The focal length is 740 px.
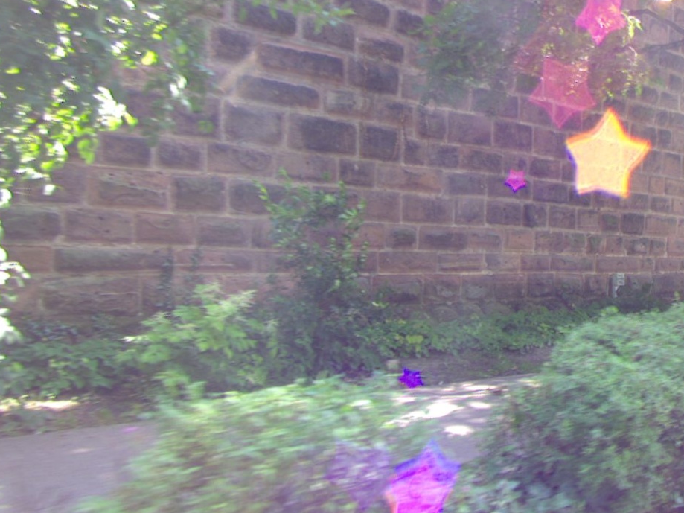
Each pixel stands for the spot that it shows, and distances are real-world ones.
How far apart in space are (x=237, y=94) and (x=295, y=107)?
78 centimetres

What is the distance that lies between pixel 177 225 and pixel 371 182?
2738 millimetres

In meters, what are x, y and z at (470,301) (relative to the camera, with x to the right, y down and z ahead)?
(1.93, 0.65, 10.98)

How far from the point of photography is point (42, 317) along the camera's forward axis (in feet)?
26.2

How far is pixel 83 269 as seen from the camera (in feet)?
26.9

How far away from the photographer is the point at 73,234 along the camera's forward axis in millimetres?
8138

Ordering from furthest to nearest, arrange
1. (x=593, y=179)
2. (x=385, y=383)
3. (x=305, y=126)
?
(x=593, y=179)
(x=305, y=126)
(x=385, y=383)

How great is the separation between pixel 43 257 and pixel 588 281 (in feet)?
28.7

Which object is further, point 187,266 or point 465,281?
point 465,281

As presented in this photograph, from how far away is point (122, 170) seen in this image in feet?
27.6

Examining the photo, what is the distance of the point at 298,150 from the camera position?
9.58 metres

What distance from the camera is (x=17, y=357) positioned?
681 centimetres

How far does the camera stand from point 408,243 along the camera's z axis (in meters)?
10.5

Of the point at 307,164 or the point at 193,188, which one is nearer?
the point at 193,188

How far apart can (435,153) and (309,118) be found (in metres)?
2.12

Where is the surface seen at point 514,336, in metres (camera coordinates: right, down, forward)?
(2.17, 0.96, 9.07)

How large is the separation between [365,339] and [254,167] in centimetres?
275

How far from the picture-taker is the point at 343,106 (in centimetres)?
987

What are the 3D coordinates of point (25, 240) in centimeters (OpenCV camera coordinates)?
(-307, -14, 791)

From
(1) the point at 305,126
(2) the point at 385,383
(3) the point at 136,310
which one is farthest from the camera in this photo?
(1) the point at 305,126

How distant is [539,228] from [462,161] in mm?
1962

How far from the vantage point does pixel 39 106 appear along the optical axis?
4.11m

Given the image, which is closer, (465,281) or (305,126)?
(305,126)
